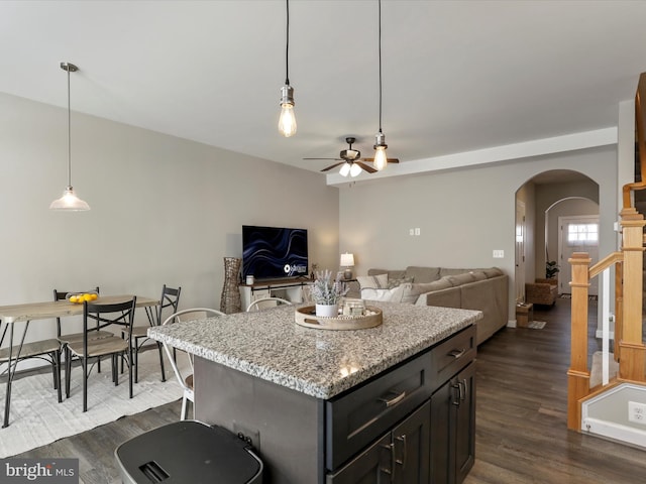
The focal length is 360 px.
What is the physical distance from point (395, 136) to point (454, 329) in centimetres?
367

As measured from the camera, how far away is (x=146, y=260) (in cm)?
452

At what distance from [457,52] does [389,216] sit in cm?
441

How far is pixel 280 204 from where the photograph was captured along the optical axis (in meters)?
6.32

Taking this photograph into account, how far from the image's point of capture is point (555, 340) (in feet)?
15.8

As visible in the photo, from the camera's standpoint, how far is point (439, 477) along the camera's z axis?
5.14ft

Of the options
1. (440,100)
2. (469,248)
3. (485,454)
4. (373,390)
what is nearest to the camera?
(373,390)

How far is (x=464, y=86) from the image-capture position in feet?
11.0

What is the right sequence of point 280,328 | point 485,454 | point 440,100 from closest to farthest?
point 280,328 < point 485,454 < point 440,100

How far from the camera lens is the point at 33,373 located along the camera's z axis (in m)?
3.57

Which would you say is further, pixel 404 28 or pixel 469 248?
pixel 469 248

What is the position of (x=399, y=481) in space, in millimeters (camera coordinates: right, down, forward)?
(266, 837, 1246)

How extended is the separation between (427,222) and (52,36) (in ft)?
18.6

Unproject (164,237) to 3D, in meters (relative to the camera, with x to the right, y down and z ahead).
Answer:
(-2.10, -0.06, 4.72)

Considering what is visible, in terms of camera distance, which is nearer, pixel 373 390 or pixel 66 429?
pixel 373 390

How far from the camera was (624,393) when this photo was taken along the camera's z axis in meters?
2.38

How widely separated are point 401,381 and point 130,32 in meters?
2.83

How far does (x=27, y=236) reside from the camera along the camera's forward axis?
3617 mm

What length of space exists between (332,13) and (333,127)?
2.15 meters

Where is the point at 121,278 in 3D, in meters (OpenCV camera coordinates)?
(-2.42, 0.44, 4.29)

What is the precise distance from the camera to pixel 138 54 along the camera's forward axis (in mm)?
2785

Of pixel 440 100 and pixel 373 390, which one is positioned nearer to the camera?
pixel 373 390

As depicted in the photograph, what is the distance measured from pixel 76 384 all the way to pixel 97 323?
2.17 feet
